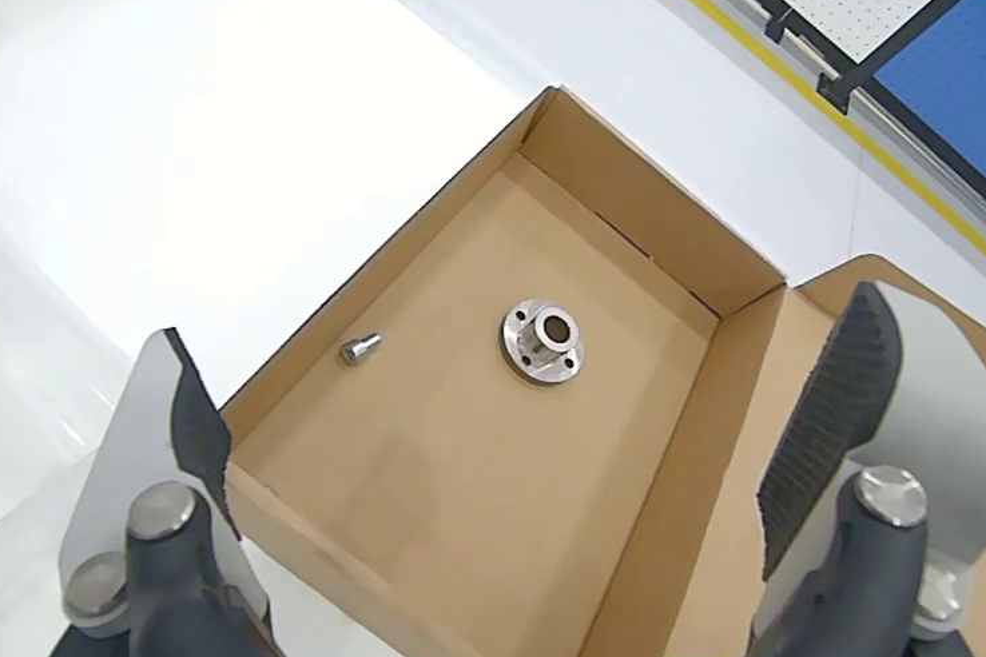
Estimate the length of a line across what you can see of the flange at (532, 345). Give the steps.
Physical size ≈ 4.7 cm
Edge pixels: (502, 353), (579, 334)
Apparent size = √((579 − 502)² + (353 − 334)²) = 79 px
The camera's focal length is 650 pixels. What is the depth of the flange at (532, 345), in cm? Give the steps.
Depth = focal length × physical size / apparent size = 650 × 4.7 / 79 = 38.7 cm
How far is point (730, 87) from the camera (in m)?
1.627
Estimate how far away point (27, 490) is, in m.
0.250
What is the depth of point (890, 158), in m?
1.799
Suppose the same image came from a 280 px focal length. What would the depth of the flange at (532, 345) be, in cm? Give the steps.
Depth = focal length × physical size / apparent size = 280 × 4.7 / 79 = 16.7 cm
